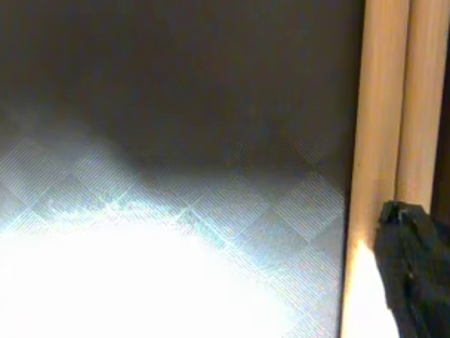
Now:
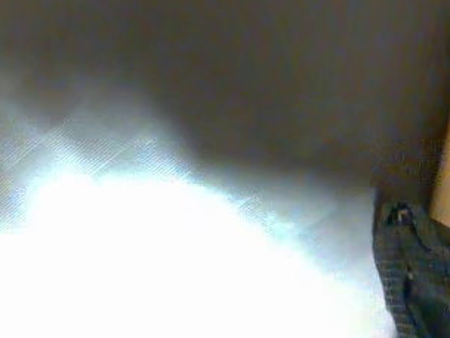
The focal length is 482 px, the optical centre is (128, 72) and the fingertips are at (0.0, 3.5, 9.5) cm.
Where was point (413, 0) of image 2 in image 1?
[311, 13]
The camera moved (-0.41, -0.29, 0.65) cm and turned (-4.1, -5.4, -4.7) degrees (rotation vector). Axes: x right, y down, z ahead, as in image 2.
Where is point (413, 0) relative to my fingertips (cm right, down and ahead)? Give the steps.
Match in image 1: (311, 13)
Lens distortion: small
With the camera's turn undone = (311, 13) rotated by (4.1, 5.4, 4.7) degrees = (373, -8)
Disparity in x = 373 - 413 = -40 px
Pixels from centre = 373 - 128 = 245 px
Depth = (focal length · move right - pixels from centre · move ahead) / disparity = (482 · (-0.41) - 245 · 0.65) / (-40) = (-197.62 - 159.25) / (-40) = -356.87 / (-40) = 8.9 cm
Right of the camera = (x - centre x) · depth / focal length = (413 - 128) · 8.9 / 482 = 5.3 cm
Down from the camera = (y - centre y) · depth / focal length = (0 - 72) · 8.9 / 482 = -1.3 cm
From the fingertips = (right, down, depth) - fingertips = (5.3, -1.3, 8.9) - (0.0, 3.5, 9.5) = (5.3, -4.8, -0.6) cm
Is that point where the fingertips would close? no
